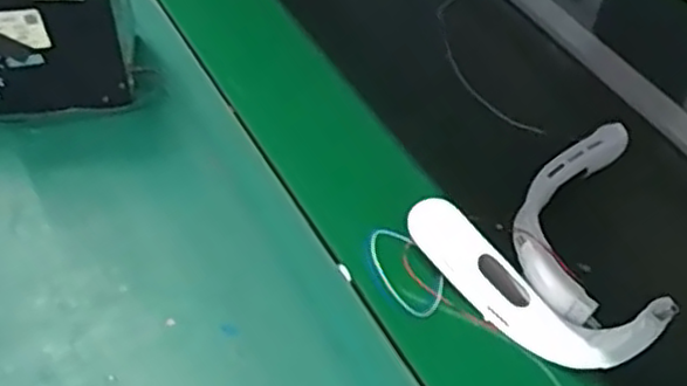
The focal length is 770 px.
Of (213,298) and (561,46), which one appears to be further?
(561,46)

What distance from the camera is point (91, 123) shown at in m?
0.786

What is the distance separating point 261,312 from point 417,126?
2.614 ft

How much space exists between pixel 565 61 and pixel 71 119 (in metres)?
0.886

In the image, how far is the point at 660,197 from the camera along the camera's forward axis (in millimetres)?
1388

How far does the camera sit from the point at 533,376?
0.640 m

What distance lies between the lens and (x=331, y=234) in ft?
3.973

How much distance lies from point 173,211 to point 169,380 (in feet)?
0.567

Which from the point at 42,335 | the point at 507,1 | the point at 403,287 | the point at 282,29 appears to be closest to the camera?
the point at 42,335

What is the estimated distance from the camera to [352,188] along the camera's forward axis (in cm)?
119.8

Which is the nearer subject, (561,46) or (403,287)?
(403,287)

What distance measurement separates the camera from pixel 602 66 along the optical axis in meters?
1.336

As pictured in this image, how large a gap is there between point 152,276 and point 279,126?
20.73 inches

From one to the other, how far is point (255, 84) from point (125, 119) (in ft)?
1.210

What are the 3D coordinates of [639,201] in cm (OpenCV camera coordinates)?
(54.7, 1.7, 140.6)

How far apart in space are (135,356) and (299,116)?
1.988ft

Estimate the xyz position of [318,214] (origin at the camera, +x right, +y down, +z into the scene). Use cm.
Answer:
(-3.7, 3.5, 120.4)

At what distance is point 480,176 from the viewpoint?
1.405m

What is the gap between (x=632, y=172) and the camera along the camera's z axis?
1.400m

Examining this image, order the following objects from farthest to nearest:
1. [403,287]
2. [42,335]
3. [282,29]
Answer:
[282,29], [403,287], [42,335]

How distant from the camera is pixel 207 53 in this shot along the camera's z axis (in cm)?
113.2

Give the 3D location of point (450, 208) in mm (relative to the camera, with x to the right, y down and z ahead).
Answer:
(94, 14, 675)
